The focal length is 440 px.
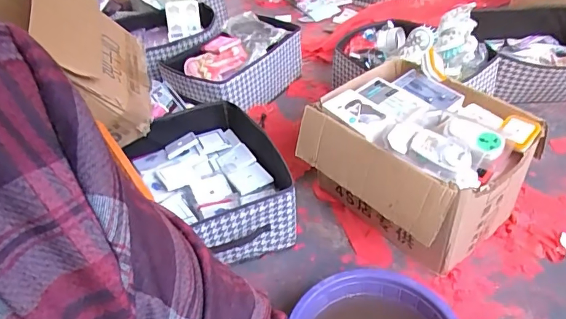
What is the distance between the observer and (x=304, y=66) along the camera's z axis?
1.785 meters

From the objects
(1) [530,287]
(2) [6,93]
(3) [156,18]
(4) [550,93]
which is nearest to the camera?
(2) [6,93]

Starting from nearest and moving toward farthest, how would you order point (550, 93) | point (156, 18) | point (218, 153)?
point (218, 153) → point (550, 93) → point (156, 18)

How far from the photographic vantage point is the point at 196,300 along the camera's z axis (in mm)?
250

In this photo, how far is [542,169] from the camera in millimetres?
1130

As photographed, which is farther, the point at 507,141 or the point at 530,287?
the point at 530,287

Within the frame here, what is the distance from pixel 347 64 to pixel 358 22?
1.461 ft

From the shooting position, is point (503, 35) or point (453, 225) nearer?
point (453, 225)

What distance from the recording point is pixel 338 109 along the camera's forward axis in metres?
0.934

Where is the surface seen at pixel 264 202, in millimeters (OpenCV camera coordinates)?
(-37, 88, 888)

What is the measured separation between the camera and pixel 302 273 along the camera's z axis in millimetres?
980

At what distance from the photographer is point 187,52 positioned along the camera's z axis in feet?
5.231

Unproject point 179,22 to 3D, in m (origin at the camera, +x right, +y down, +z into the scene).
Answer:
(-0.411, -0.542, 1.736)

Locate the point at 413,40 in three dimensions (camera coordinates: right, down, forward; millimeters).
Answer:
(359, -325, 1202)

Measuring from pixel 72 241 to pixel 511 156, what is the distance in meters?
0.823

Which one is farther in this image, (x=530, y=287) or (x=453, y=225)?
(x=530, y=287)

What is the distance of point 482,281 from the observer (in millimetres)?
905

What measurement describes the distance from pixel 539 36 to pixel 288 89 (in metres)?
0.856

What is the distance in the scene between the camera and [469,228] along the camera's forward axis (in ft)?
2.806

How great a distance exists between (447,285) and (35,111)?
2.894 ft

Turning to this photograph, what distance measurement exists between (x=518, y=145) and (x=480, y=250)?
0.873ft

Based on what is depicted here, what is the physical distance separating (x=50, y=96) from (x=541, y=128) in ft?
2.901

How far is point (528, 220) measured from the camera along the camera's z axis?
994 millimetres
